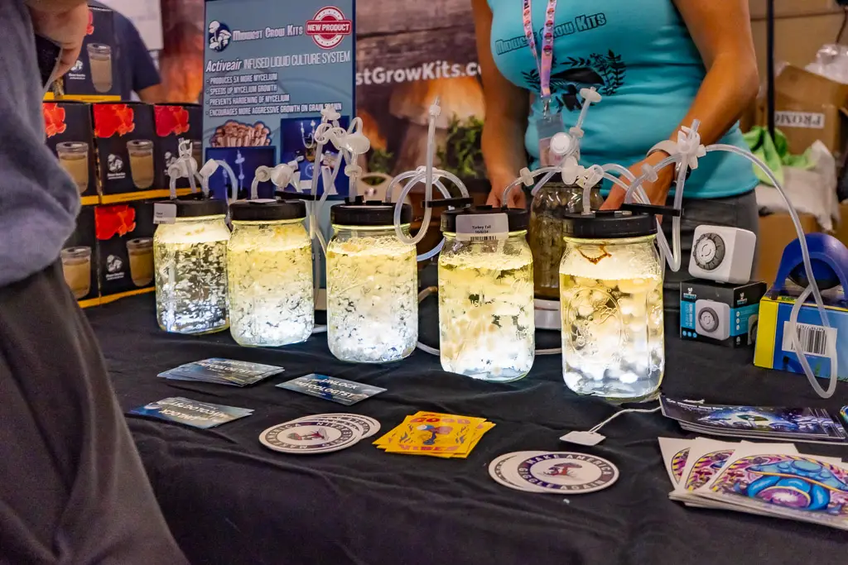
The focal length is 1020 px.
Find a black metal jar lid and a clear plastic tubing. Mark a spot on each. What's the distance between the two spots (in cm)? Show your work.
Black metal jar lid: at (608, 224), depth ≈ 91.8 cm
Clear plastic tubing: at (797, 227), depth ≈ 95.9 cm
Difference across the image ≈ 18.6 cm
Depth difference = 95.9 − 91.8 = 4.1 cm
Straight-line distance = √(difference across the image² + depth difference²) = √(18.6² + 4.1²) = 19.0 cm
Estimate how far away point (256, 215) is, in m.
1.151
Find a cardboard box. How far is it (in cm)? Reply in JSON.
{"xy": [73, 144], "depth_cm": 146.3}
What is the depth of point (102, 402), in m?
0.774
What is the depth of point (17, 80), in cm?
72.5
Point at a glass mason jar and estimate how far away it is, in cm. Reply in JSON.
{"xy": [612, 306], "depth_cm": 93.5}
